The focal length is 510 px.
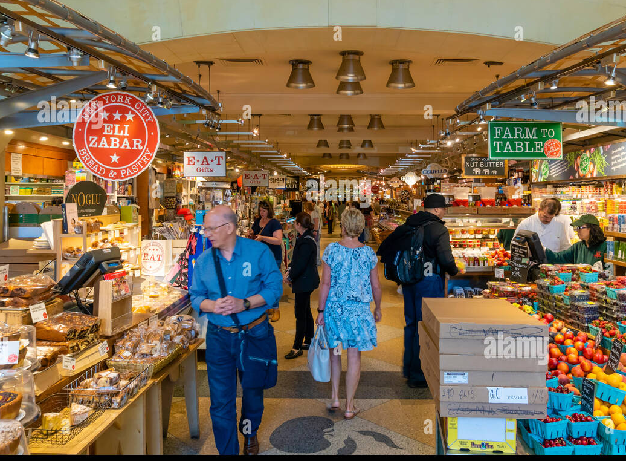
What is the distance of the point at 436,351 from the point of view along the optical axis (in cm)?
238

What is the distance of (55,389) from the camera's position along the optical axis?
282 centimetres

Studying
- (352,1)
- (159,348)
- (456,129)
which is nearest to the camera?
(159,348)

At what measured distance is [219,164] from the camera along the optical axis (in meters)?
11.4

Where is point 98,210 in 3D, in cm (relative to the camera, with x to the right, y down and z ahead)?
(-338, -32, 824)

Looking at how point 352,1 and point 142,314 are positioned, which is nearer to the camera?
point 142,314

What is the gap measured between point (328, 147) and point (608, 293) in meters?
15.8

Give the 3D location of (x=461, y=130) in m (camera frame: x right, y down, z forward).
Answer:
(3.16, -2.11, 10.62)

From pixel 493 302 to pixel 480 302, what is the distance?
97 mm

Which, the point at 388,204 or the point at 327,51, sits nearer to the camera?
the point at 327,51

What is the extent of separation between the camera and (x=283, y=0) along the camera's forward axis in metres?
5.55

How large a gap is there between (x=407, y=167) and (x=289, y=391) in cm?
2097

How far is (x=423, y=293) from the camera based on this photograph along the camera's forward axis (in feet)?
16.5

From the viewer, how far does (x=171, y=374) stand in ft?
12.0

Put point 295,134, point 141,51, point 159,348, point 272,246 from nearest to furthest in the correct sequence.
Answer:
point 159,348
point 141,51
point 272,246
point 295,134

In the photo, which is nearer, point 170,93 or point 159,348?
point 159,348

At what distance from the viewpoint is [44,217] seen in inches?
356

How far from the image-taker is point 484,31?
5521 mm

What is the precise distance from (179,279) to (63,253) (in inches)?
119

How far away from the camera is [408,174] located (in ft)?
63.5

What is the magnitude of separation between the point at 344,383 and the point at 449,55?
4.39 meters

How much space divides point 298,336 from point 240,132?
5.91 m

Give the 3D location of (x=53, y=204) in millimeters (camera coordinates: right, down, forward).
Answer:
(-5143, -515, 10381)
